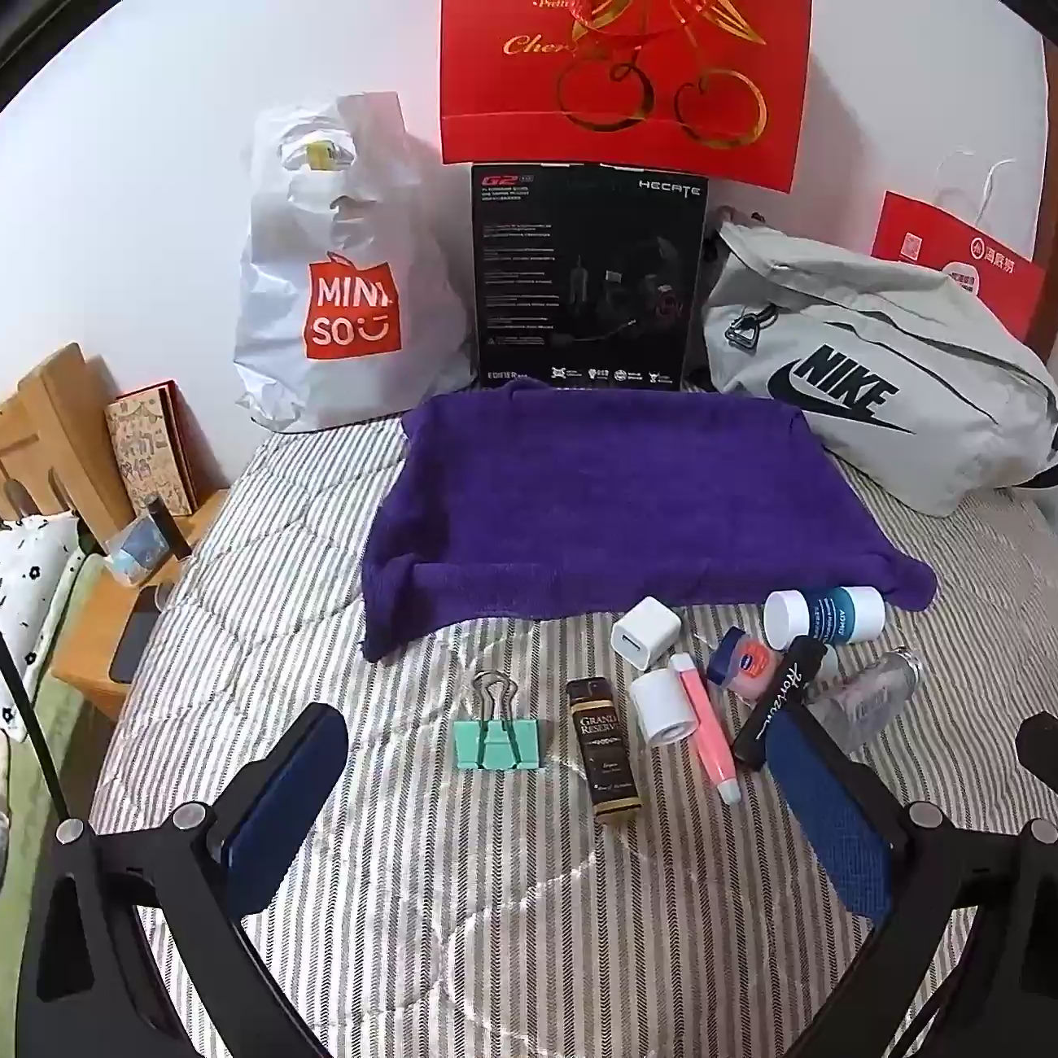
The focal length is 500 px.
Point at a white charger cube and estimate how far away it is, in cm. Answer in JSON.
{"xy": [645, 633], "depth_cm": 26.2}
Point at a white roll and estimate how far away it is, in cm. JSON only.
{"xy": [664, 705], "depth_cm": 23.2}
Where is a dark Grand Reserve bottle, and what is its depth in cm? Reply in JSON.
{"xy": [605, 749], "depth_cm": 23.1}
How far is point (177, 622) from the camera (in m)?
0.284
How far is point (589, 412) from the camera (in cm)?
41.5
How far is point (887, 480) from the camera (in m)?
0.379
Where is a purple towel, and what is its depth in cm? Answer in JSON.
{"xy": [615, 505], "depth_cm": 36.0}
